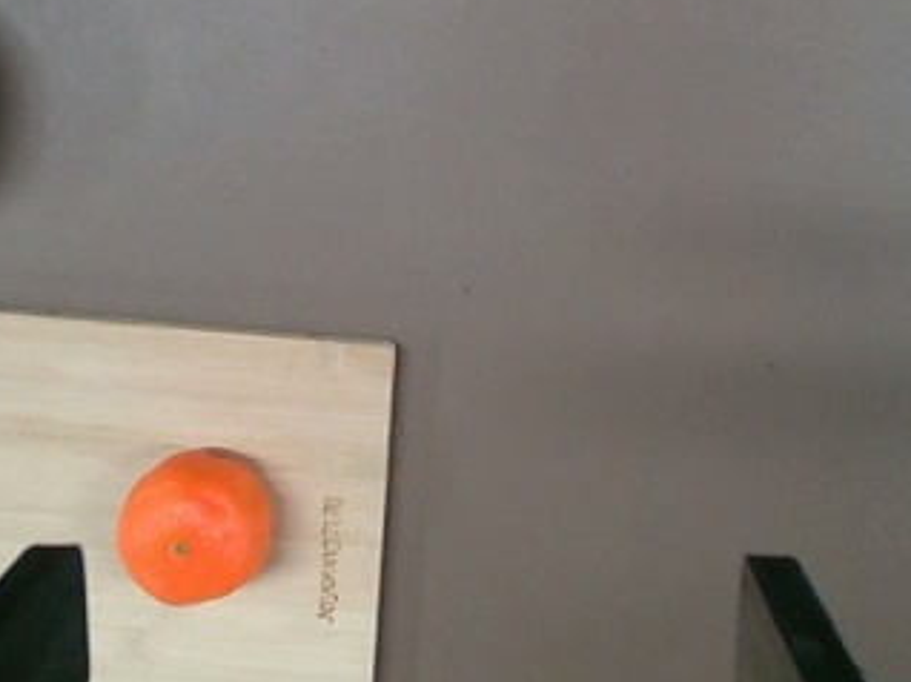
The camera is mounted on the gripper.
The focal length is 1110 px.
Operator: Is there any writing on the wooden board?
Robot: Yes, there is some writing near the board's right edge.
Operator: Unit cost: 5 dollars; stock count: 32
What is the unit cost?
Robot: 5 dollars
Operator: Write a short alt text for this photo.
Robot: An orange citrus fruit sits on a light wooden board on a plain grey surface.
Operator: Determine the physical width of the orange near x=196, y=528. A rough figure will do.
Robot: 8 centimetres
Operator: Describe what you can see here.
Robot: A round orange fruit rests on a pale wooden board at the lower left of a grey surface, with two dark gripper fingers showing at the bottom corners.
